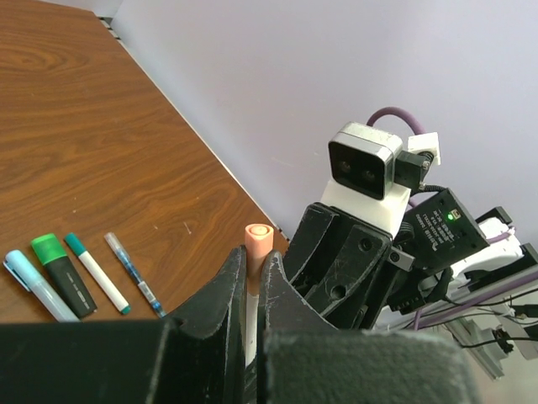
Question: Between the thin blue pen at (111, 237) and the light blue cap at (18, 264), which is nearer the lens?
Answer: That's the light blue cap.

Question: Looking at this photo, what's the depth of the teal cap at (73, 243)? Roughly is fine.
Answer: About 405 mm.

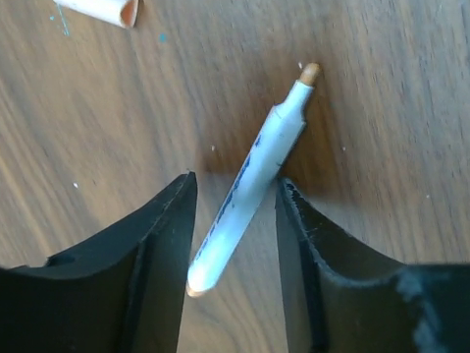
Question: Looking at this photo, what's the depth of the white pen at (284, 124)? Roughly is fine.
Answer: About 138 mm.

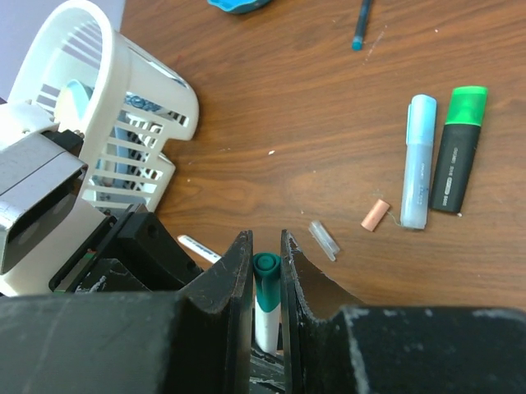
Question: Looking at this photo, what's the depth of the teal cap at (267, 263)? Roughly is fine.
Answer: About 134 mm.

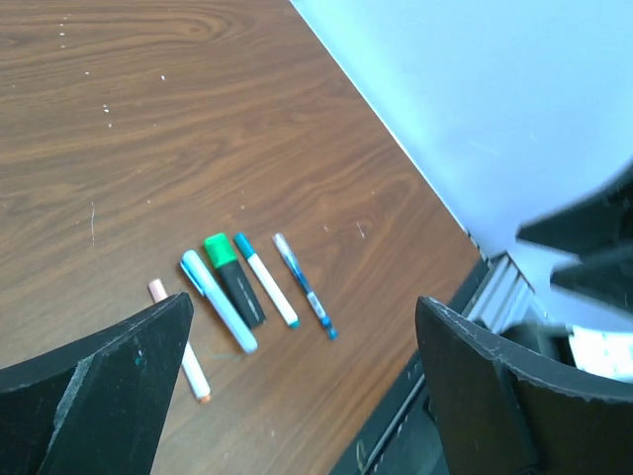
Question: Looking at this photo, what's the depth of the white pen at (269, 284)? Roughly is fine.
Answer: About 431 mm.

